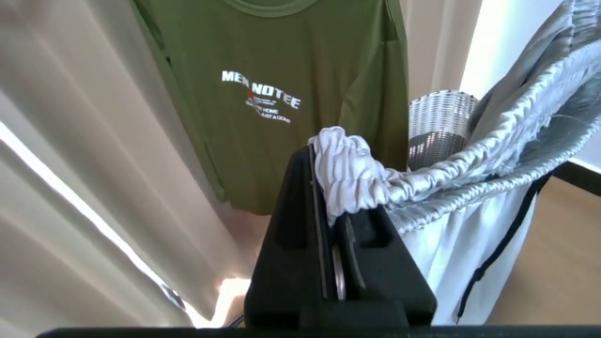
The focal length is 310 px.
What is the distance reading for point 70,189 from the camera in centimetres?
59.1

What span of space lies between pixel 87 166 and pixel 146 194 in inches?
5.69

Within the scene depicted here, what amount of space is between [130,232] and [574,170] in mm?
1532

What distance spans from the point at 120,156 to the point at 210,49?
0.300 metres

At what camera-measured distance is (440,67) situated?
1.161 metres

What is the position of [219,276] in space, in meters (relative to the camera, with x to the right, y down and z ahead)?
(-0.251, 0.350, 1.005)

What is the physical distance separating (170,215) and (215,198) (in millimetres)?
119

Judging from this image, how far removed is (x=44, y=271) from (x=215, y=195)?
0.388 metres

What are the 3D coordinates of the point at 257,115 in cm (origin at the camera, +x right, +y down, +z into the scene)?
(-7.2, -10.0, 57.5)

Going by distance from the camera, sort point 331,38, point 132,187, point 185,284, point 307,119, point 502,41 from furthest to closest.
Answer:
point 502,41
point 185,284
point 132,187
point 307,119
point 331,38

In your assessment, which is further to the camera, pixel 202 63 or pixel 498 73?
pixel 498 73

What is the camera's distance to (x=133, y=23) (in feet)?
1.724

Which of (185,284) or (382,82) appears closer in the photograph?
(382,82)

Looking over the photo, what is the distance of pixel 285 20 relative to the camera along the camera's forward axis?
0.421m

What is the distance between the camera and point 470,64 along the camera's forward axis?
1291mm

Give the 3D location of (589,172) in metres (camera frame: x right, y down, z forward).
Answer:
(1.099, 0.010, 1.138)

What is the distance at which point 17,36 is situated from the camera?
446 mm

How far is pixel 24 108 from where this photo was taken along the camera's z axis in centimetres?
48.9

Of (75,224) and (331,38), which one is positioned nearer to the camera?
(331,38)

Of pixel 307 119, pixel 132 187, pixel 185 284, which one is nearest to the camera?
pixel 307 119

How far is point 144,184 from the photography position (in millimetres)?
689

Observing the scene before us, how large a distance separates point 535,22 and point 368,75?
1078mm

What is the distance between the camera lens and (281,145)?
598 millimetres
